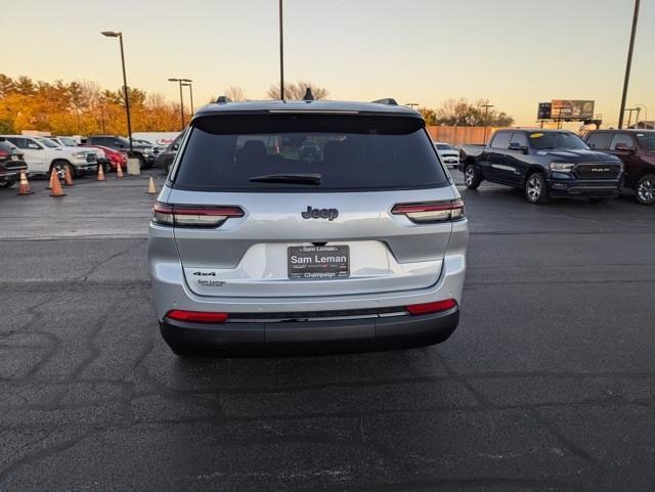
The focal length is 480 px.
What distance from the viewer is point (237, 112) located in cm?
306

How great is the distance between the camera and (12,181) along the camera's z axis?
16.9 m

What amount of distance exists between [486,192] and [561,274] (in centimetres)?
1025

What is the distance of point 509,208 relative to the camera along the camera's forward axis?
12.6 m

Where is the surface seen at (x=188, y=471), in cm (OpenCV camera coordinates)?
(-72, 117, 252)

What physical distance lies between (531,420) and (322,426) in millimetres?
1293

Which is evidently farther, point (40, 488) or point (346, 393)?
point (346, 393)

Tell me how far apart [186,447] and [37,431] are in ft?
3.07

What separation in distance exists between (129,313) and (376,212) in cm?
313

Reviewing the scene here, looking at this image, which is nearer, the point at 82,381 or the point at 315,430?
the point at 315,430

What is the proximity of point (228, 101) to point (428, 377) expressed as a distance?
256cm

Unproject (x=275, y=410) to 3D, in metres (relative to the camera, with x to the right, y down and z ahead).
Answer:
(-0.33, 1.05, 3.10)

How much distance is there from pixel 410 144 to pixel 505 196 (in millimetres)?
12867

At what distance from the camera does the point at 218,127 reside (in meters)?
3.04

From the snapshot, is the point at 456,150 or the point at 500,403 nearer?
the point at 500,403

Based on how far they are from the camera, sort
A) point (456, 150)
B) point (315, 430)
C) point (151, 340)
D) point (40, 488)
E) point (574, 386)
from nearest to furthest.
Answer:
point (40, 488) < point (315, 430) < point (574, 386) < point (151, 340) < point (456, 150)

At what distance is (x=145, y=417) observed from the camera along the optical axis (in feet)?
9.85

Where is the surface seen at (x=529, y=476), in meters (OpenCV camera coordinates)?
(1.04, 1.19, 2.49)

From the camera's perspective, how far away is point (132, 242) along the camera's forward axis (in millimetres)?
8227

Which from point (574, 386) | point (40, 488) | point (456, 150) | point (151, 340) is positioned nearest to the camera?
point (40, 488)

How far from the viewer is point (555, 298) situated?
5406 millimetres

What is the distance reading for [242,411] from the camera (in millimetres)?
3078

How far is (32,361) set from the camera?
376cm
